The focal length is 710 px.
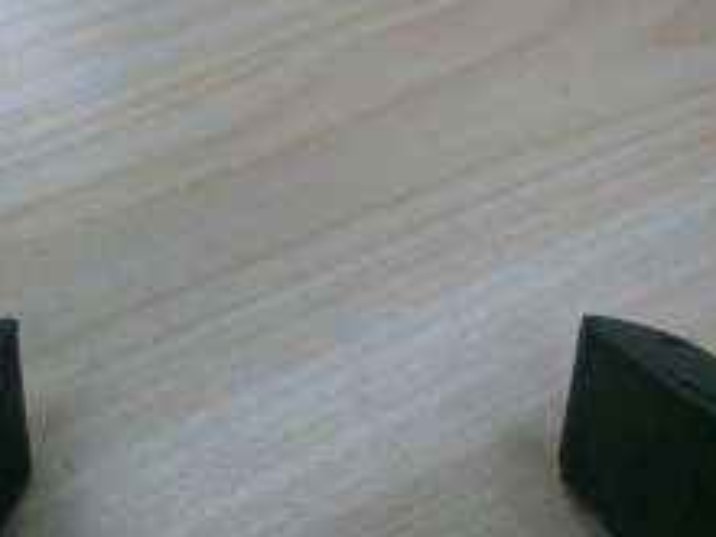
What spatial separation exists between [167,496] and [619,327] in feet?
0.212

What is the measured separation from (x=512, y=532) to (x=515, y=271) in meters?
0.045

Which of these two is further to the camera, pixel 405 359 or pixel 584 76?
pixel 584 76

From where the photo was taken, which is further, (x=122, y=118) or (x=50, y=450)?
(x=122, y=118)

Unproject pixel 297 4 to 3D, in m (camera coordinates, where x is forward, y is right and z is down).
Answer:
(0.156, -0.014, -0.057)

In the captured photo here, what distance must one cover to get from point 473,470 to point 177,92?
0.292ft

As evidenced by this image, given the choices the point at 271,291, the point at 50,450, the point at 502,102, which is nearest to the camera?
the point at 50,450

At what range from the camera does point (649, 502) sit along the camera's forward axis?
0.082 metres

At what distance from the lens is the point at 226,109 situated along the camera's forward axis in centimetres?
13.8

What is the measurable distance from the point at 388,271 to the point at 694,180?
6.4 centimetres

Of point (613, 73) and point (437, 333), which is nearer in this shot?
point (437, 333)

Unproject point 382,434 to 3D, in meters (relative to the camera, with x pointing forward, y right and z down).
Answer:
(0.109, 0.003, 0.025)

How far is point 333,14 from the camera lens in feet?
0.511

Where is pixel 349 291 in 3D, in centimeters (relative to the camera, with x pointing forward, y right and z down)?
(12.1, -0.2, 0.4)

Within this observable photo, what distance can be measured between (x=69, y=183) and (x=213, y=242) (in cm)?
2.9

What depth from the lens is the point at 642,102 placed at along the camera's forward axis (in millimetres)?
155

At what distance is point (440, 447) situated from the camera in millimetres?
109

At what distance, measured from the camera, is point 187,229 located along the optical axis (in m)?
0.122

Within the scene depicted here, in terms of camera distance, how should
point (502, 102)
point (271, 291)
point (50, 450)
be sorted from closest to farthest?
point (50, 450)
point (271, 291)
point (502, 102)

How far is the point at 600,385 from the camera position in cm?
8.9

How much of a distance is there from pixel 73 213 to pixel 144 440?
4.4 centimetres

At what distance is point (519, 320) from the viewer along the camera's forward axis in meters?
0.123

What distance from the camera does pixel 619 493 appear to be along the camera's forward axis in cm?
8.7
